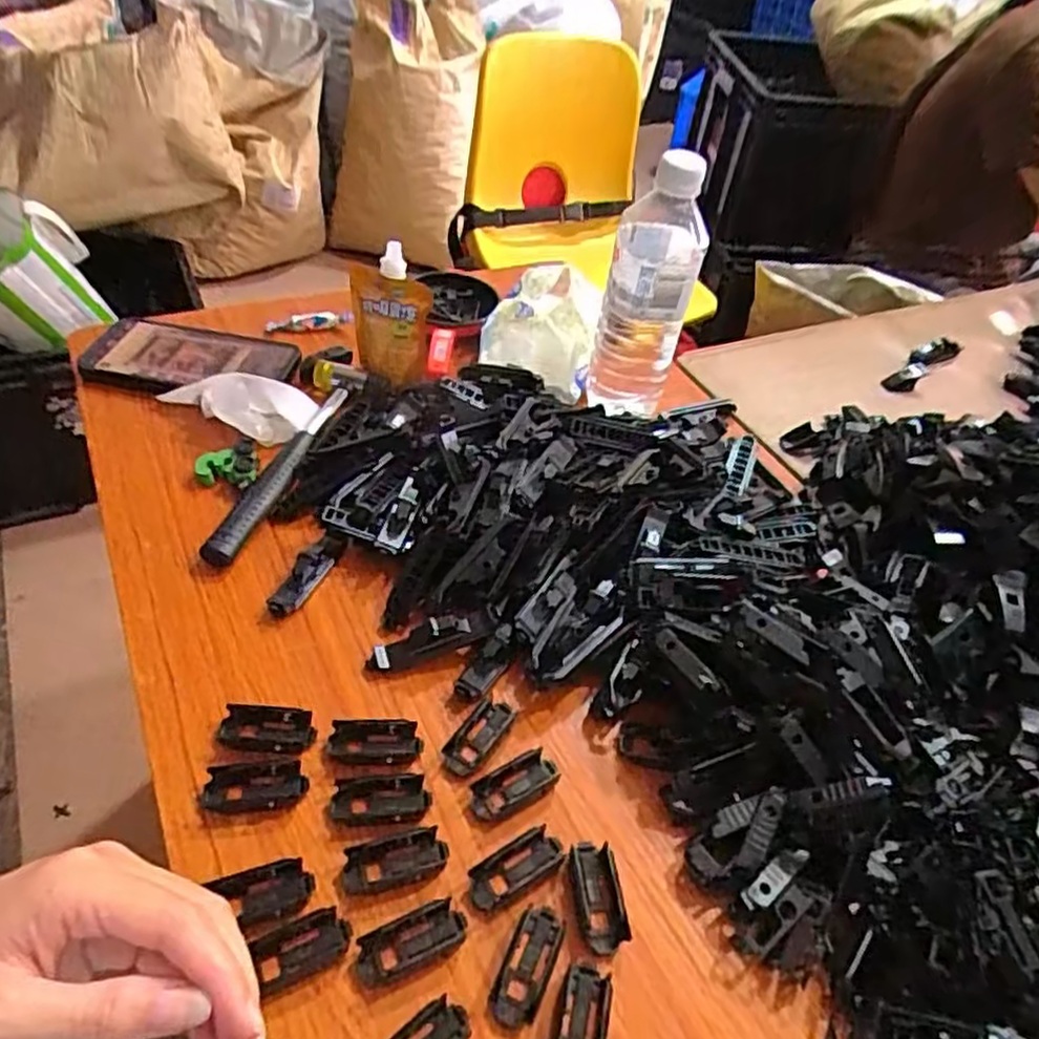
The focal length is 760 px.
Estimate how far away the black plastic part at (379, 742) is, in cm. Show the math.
Edges: (327, 741), (422, 742)
Actual size ≈ 5.1 cm
Apparent size = √((422 - 327)² + (742 - 741)²) = 95 px
Distance from the camera = focal length × actual size / apparent size = 760 × 5.1 / 95 = 40.8 cm
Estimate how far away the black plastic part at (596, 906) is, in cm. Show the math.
Edges: (585, 842), (610, 955)
Actual size ≈ 5.7 cm
Apparent size = √((610 - 585)² + (955 - 842)²) = 116 px
Distance from the camera = focal length × actual size / apparent size = 760 × 5.7 / 116 = 37.3 cm
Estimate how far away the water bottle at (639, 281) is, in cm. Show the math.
Edges: (689, 150), (610, 413)
Actual size ≈ 20.8 cm
Apparent size = √((689 - 610)² + (413 - 150)²) = 275 px
Distance from the camera = focal length × actual size / apparent size = 760 × 20.8 / 275 = 57.5 cm
